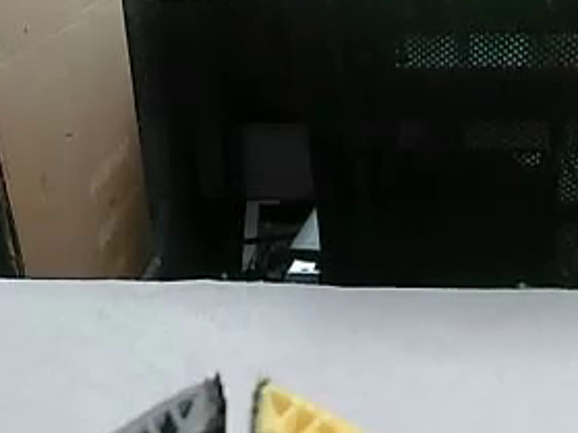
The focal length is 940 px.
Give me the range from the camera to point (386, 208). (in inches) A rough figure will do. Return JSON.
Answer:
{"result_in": 28}
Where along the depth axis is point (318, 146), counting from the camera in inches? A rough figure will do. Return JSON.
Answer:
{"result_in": 28}
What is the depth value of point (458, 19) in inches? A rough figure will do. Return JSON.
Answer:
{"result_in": 25}
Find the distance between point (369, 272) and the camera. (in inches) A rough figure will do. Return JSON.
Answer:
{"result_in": 29}
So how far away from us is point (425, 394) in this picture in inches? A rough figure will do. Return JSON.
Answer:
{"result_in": 16}
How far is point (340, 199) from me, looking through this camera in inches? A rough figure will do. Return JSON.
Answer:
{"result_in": 28}
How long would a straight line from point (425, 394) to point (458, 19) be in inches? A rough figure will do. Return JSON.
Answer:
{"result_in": 13}
